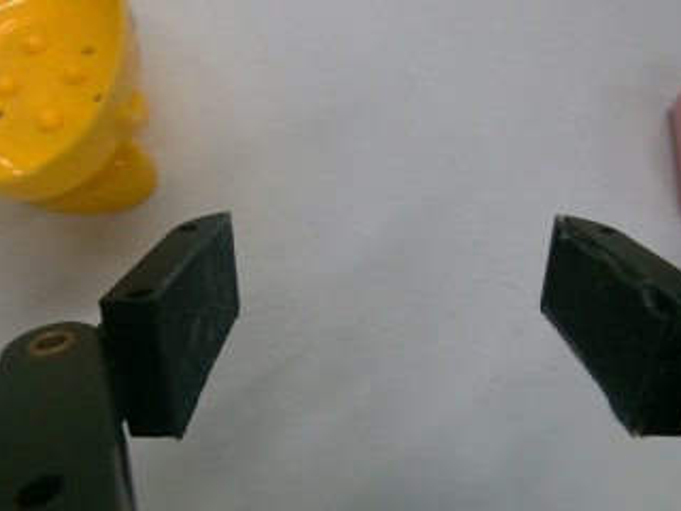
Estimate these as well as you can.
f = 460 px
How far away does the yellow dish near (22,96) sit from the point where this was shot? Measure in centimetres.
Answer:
16.2 cm
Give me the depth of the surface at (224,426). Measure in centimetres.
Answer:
14.1 cm
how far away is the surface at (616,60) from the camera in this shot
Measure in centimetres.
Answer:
24.0 cm
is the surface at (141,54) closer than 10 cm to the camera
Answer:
No
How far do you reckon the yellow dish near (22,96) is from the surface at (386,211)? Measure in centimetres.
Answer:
13.3 cm
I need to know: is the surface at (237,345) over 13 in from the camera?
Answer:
No
